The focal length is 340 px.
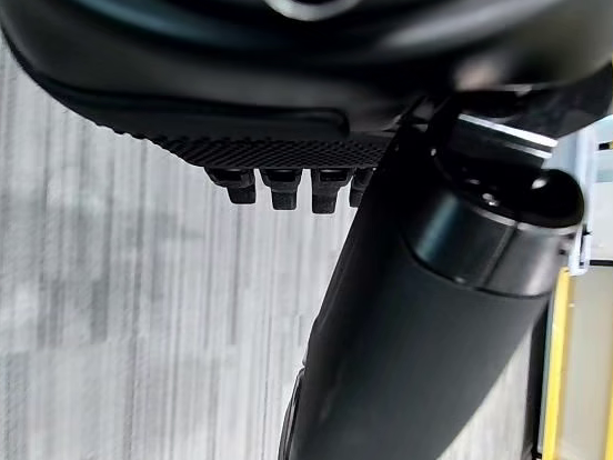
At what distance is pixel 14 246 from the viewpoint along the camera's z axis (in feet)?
1.692

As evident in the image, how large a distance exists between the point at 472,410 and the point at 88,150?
66.3 centimetres

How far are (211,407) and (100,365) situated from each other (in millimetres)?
279

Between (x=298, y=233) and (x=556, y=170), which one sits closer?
(x=556, y=170)

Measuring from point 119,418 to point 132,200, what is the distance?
40.7 centimetres

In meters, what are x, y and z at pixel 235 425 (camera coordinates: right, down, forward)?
(-0.171, 0.478, 0.827)

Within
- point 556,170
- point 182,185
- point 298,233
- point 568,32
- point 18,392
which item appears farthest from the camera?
point 298,233

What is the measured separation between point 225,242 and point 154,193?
190mm

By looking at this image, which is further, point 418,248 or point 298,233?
point 298,233

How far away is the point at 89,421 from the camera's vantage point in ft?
1.964

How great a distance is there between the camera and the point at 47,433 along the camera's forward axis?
554 mm

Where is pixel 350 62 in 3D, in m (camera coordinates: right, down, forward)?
(0.006, -0.022, 0.046)

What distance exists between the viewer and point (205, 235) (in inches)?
28.99

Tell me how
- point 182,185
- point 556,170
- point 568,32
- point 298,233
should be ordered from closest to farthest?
point 568,32 < point 556,170 < point 182,185 < point 298,233

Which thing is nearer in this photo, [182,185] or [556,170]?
[556,170]

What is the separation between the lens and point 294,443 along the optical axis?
0.282 ft

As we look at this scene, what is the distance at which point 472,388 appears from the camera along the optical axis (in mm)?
67

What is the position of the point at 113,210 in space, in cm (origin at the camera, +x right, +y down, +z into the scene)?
(-34.1, -3.4, 60.7)

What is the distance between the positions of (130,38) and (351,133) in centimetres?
3.9

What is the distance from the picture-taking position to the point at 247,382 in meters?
0.844

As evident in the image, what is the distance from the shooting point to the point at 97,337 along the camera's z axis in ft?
1.975

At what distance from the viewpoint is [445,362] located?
0.064 meters
